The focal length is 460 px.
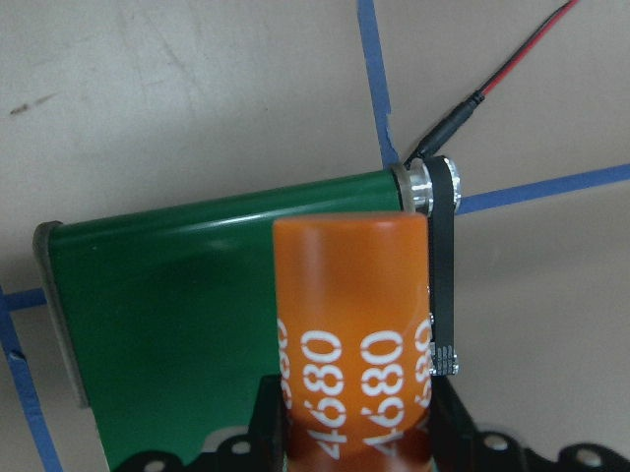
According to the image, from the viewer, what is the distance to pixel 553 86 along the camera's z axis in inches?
10.59

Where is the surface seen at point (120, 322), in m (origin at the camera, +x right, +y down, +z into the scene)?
(-0.084, 0.036, 0.194)

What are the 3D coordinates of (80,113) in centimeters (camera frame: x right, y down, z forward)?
(-12.8, -6.7, 24.7)

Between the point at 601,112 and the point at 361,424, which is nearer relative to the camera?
the point at 361,424

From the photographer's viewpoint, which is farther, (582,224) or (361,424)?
(582,224)

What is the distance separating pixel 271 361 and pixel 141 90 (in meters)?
0.16

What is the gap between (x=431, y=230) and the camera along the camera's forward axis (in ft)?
0.68

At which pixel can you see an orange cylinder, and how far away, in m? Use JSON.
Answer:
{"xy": [350, 316], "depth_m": 0.119}

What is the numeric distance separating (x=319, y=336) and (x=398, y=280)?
0.084 ft

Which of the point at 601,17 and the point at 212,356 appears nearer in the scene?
the point at 212,356

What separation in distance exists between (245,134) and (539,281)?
0.20m

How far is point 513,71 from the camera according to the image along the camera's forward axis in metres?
0.27

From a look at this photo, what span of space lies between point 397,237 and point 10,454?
294 millimetres

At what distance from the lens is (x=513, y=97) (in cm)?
26.8

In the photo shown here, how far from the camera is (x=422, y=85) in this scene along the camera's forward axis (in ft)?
0.86

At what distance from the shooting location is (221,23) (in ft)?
0.81

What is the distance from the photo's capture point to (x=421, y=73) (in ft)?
0.85

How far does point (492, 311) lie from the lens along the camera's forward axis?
0.956 feet
